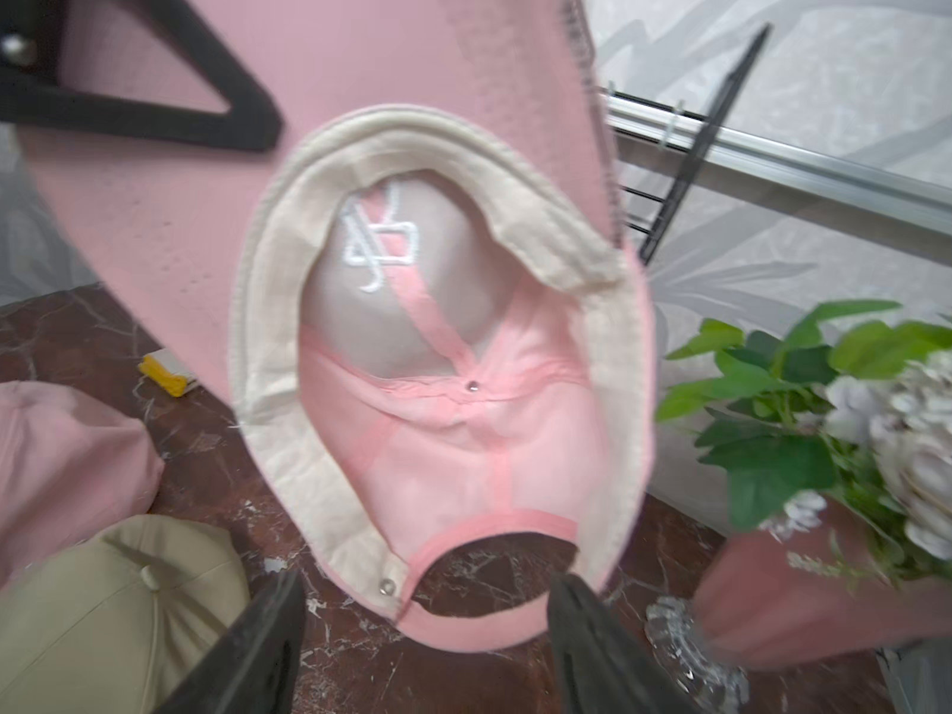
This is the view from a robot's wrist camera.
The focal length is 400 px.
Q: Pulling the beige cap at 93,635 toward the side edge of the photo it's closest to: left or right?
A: left
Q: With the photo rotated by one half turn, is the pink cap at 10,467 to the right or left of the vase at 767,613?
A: right
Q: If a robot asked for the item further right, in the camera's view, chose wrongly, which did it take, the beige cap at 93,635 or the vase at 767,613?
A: the beige cap
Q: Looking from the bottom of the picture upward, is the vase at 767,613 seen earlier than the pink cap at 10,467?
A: yes
